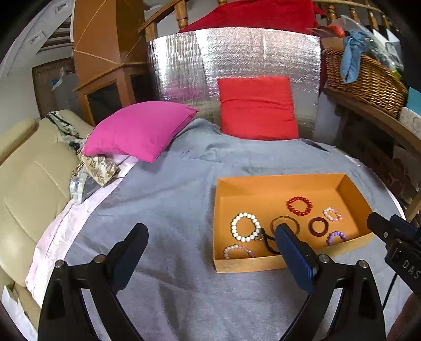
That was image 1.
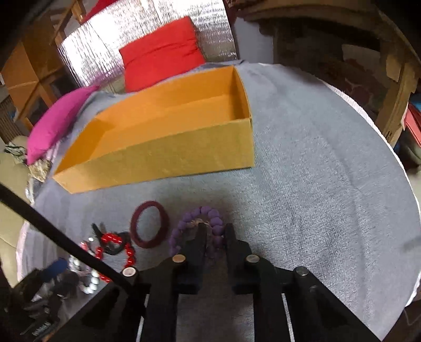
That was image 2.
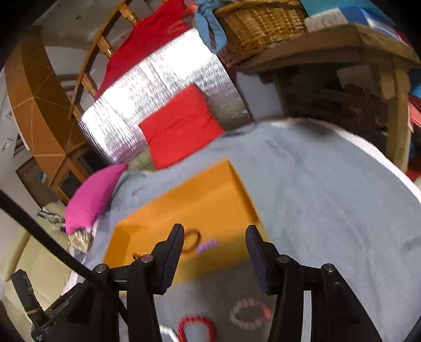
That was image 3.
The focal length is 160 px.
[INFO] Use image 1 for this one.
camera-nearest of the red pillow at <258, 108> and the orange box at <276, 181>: The orange box
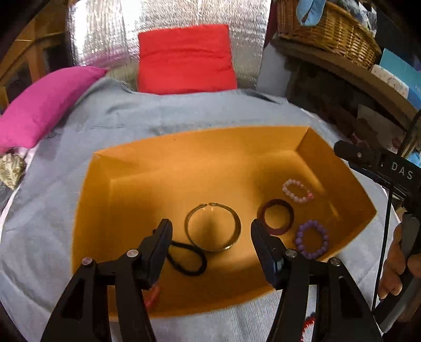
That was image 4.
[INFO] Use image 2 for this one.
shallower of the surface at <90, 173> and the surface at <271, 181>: The surface at <271, 181>
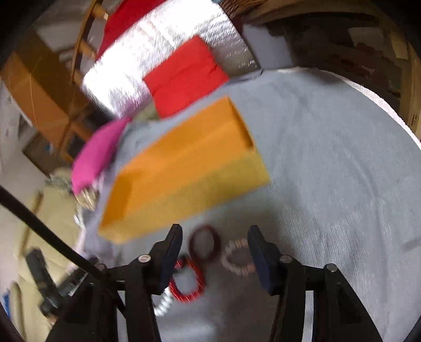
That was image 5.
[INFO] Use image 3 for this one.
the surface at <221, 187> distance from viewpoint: 38 centimetres
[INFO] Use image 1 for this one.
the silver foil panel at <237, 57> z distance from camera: 69 centimetres
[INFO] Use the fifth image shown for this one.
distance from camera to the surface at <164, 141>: 36 centimetres
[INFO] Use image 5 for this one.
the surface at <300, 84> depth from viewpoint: 28 centimetres
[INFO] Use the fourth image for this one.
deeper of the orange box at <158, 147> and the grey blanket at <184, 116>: The grey blanket
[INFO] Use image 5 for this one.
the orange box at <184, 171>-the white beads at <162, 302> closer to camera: The white beads
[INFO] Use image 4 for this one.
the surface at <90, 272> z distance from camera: 5 centimetres
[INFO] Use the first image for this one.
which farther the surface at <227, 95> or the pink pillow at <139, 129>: The surface at <227, 95>
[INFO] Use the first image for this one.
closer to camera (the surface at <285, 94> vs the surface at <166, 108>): The surface at <166, 108>
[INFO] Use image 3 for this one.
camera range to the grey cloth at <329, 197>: 21 centimetres
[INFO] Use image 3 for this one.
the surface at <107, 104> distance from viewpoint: 76 centimetres
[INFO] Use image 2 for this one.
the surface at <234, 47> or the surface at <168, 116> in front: The surface at <168, 116>
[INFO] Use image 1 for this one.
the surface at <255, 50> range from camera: 64 centimetres
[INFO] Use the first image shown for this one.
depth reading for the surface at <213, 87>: 83 centimetres
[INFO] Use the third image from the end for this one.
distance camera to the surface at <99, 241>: 53 centimetres
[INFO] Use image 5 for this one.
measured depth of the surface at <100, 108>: 84 centimetres
